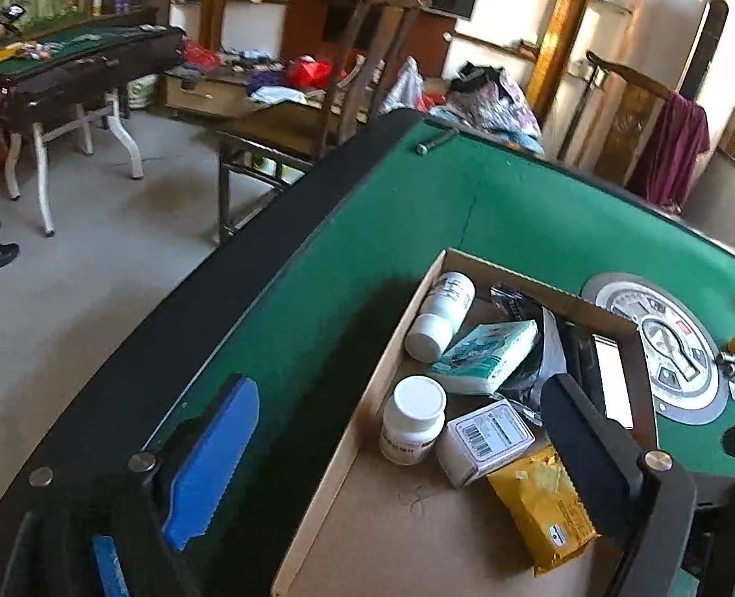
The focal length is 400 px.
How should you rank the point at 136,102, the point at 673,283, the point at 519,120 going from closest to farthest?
the point at 673,283
the point at 519,120
the point at 136,102

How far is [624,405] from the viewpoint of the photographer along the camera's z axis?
24.9cm

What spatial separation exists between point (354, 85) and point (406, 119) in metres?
0.495

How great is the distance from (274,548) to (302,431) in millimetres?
78

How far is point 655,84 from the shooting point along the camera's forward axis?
93.3 centimetres

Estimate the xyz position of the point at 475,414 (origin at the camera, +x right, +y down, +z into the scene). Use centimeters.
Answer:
(6.2, 6.9, 22.3)

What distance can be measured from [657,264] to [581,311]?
0.295 metres

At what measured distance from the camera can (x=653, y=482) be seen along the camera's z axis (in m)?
0.061

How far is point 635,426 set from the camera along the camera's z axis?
24.7 centimetres

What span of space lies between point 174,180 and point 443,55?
1608 mm

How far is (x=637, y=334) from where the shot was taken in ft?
0.996

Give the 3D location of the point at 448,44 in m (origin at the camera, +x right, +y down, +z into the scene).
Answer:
(0.440, -1.434, 1.898)

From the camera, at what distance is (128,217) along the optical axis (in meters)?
1.473

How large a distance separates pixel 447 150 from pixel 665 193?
100.0cm

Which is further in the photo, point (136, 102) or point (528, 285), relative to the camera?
point (136, 102)

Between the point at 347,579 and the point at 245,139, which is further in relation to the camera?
the point at 245,139

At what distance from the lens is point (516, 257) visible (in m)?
0.421

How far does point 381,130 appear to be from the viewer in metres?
0.607

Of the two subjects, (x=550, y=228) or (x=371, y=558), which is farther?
(x=550, y=228)

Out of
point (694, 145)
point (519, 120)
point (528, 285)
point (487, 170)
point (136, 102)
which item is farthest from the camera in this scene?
point (136, 102)

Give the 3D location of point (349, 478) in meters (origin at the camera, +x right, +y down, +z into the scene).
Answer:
(-0.012, 0.107, 0.221)

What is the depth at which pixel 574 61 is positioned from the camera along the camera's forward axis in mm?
1661

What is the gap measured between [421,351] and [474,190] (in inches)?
12.70
